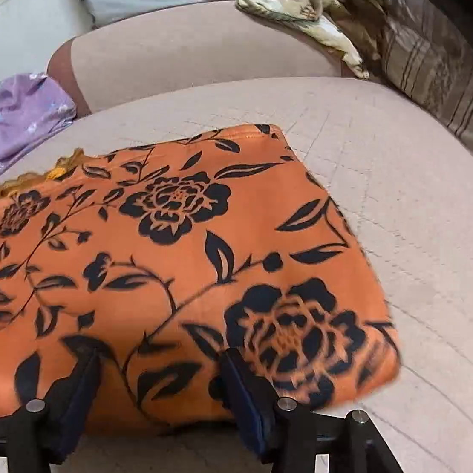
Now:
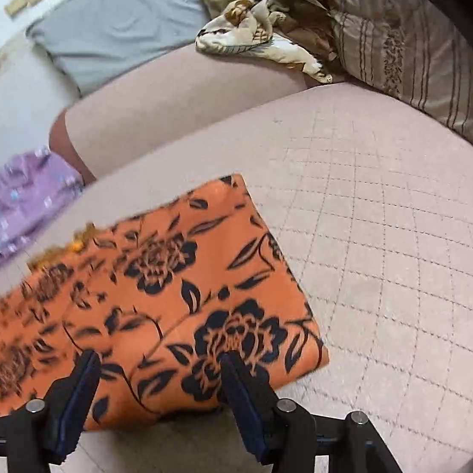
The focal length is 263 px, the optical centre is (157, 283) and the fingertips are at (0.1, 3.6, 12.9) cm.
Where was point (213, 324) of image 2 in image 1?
[254, 305]
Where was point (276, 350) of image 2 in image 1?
[350, 359]
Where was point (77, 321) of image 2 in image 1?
[46, 265]
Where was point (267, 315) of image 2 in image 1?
[341, 308]
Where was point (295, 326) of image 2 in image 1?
[374, 329]
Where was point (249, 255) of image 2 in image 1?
[311, 219]
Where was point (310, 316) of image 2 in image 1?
[389, 319]
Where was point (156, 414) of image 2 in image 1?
[163, 424]
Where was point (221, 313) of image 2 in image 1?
[267, 289]
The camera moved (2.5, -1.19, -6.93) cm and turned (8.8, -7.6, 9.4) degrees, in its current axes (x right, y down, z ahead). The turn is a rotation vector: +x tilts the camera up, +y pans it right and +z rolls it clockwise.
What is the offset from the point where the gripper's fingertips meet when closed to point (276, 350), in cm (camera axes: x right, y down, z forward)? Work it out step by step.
In image 1: (350, 359)
Lens distortion: too large to triangulate
Depth by eye ≈ 13.4 cm
Right of the camera ≈ 6.7 cm
Down from the camera ≈ 3.7 cm
Offset = (right, down, depth) - fingertips = (6.7, 3.7, 13.4) - (0.1, 3.6, 12.9) = (6.6, 0.1, 0.5) cm
Between the fingers? no
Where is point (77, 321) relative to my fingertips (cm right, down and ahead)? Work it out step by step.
In image 1: (46, 265)
Lens distortion: small
Without the rotation = (46, 265) rotated by (-8.8, 7.6, -9.4) degrees = (86, 320)
Parallax in x = 86 - 77 = 9 px, too small to triangulate
Depth by eye ≈ 25.4 cm
Right of the camera ≈ -8.0 cm
Down from the camera ≈ 3.8 cm
Offset = (right, down, depth) - fingertips = (-8.0, 3.8, 25.4) - (0.1, 3.6, 12.9) = (-8.1, 0.2, 12.5) cm
Between the fingers? no
